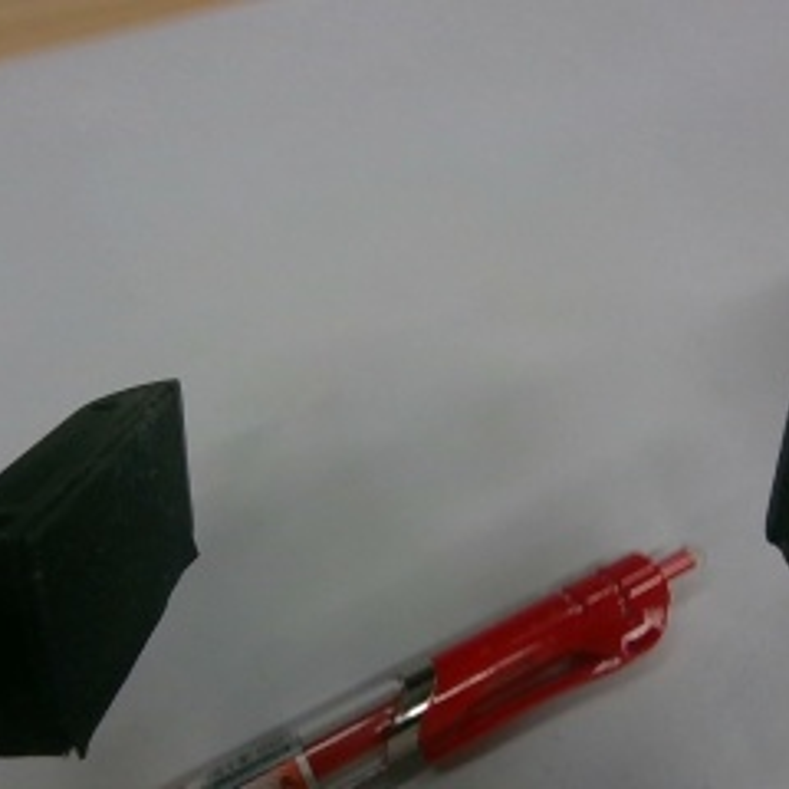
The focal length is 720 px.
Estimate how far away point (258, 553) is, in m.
0.136
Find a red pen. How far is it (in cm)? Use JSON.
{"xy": [392, 731], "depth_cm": 11.3}
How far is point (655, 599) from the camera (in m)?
0.125
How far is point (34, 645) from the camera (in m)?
0.066
